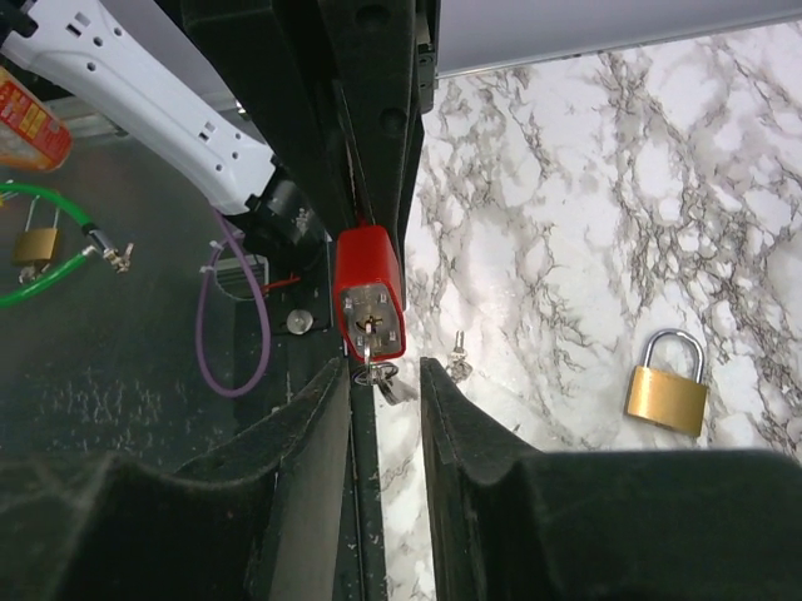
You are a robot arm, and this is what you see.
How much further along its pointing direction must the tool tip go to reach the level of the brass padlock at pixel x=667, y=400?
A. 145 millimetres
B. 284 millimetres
A
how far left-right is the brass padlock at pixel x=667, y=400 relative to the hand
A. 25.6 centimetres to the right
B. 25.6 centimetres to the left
A
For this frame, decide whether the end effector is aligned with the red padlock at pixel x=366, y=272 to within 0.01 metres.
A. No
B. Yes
A
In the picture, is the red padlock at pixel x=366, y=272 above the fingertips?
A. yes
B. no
A
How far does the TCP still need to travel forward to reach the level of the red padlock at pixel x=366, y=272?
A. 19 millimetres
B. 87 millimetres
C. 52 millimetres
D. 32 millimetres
A
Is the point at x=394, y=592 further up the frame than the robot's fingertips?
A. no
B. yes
A
